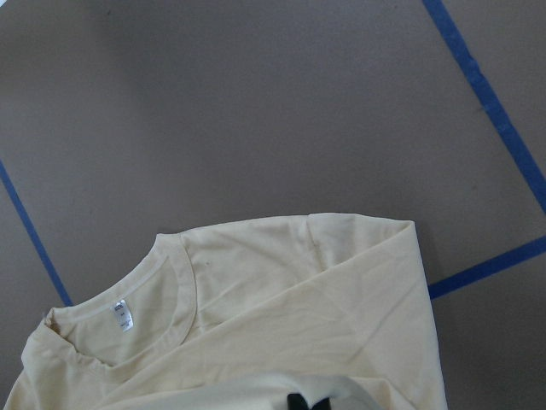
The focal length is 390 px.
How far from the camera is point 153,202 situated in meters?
0.342

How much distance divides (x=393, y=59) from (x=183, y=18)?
0.554 feet

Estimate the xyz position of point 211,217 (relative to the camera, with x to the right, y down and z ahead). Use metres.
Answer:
(-0.052, 0.011, 0.326)

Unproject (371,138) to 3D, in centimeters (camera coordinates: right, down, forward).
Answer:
(7.0, -4.6, 28.2)

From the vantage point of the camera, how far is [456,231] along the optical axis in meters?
0.271

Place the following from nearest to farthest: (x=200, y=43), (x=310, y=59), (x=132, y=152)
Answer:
(x=310, y=59) < (x=200, y=43) < (x=132, y=152)

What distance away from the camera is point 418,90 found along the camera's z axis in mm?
269

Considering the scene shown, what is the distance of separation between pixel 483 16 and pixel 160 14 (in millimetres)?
240

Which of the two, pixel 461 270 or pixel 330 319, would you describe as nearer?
pixel 461 270

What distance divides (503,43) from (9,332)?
0.509 metres

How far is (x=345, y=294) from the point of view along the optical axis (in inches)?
11.50

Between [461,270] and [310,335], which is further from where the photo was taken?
[310,335]

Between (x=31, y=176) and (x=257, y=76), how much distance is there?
0.245 meters

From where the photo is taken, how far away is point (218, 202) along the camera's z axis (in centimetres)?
32.2

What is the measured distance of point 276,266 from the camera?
306 millimetres

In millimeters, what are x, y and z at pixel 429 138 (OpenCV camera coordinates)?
(106, -44, 270)

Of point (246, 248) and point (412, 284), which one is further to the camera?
point (246, 248)

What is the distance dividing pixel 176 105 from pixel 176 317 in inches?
7.06

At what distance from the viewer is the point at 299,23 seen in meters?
0.289

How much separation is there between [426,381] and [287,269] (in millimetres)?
124

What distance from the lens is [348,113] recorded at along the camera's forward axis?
11.21 inches

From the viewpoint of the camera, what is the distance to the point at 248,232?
0.309 meters

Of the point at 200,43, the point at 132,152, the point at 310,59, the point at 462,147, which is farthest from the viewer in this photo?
the point at 132,152
